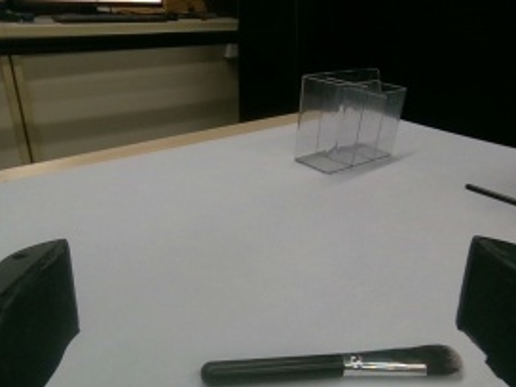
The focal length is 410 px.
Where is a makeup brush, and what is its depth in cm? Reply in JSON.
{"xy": [431, 359], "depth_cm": 22.3}
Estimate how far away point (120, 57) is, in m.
1.536
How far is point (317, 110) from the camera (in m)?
0.460
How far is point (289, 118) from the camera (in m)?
0.762
